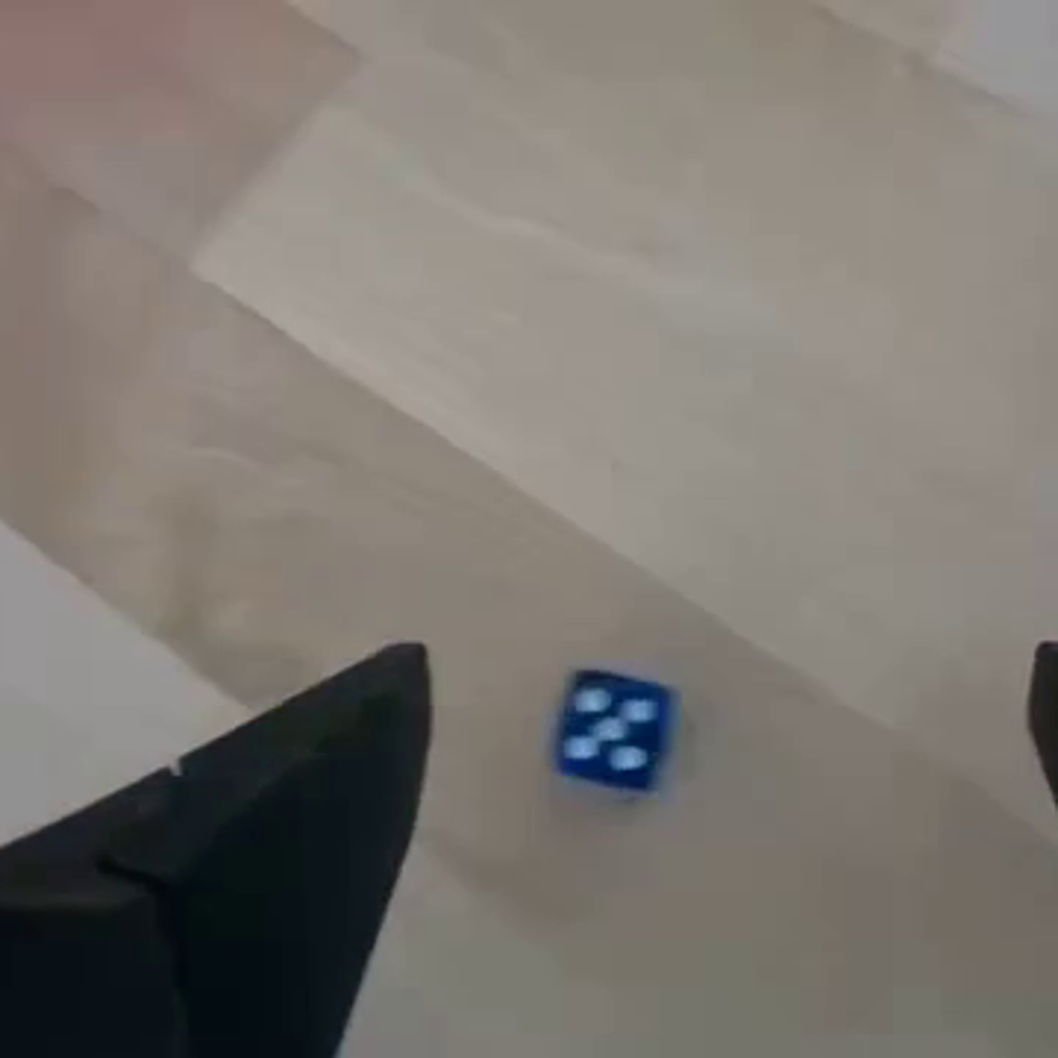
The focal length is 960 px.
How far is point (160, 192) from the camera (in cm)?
15.7
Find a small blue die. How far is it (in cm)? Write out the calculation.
Location: (615, 730)
Edges: (600, 787), (628, 676)
Apparent size = √((628 − 600)² + (787 − 676)²) = 114 px
True size ≈ 1.5 cm
Depth = focal length × true size / apparent size = 960 × 1.5 / 114 = 12.6 cm
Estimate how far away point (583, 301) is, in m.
0.150
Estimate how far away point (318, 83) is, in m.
0.160
